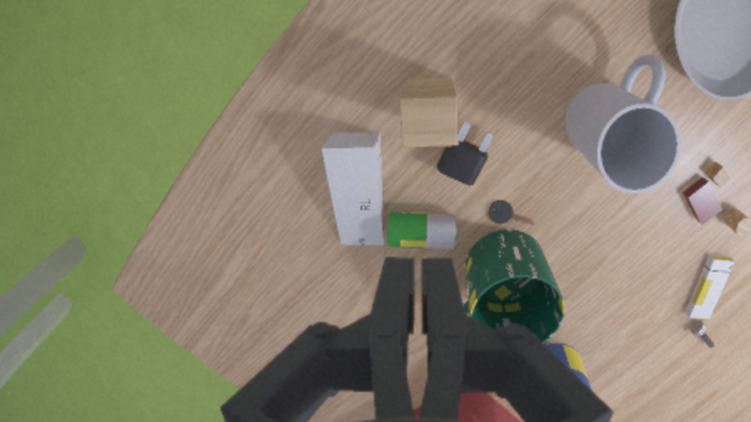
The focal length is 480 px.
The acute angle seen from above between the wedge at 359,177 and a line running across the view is 88°.
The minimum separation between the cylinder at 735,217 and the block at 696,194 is 2.0 centimetres.
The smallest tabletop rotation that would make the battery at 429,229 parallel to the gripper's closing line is 1°.
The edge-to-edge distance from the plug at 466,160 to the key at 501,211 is 3.2 centimetres.
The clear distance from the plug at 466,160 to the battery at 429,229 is 3.3 centimetres.
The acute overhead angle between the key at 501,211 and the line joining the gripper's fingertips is 10°.
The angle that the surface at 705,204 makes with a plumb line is 89°.
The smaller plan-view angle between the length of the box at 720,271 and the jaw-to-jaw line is 84°.
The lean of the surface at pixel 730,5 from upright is 90°.
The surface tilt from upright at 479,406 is 0°.
